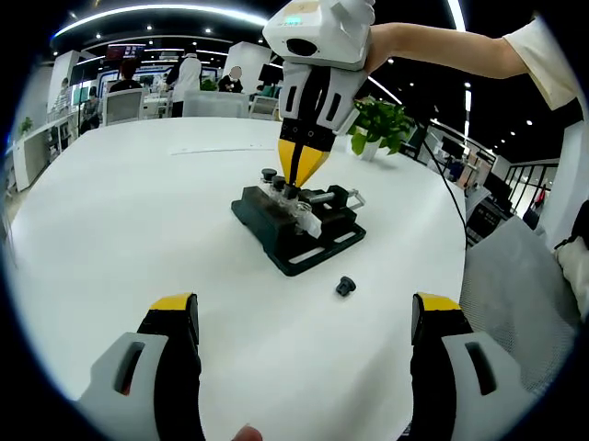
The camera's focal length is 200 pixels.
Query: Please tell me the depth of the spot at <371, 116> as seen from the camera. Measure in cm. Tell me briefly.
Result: Measured from the camera, the spot at <371, 116> is 67.5cm away.
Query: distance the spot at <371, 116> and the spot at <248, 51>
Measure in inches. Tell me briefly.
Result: From the spot at <371, 116> to the spot at <248, 51> it is 203.3in.
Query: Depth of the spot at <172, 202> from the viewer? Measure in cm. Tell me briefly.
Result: The spot at <172, 202> has a depth from the camera of 23.2cm.
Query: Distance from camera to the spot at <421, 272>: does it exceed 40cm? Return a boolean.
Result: false
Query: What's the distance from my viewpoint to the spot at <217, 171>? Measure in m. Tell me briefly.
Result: Along the camera's viewing axis, the spot at <217, 171> is 0.350m out.
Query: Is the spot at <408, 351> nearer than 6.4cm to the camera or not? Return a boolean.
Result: false
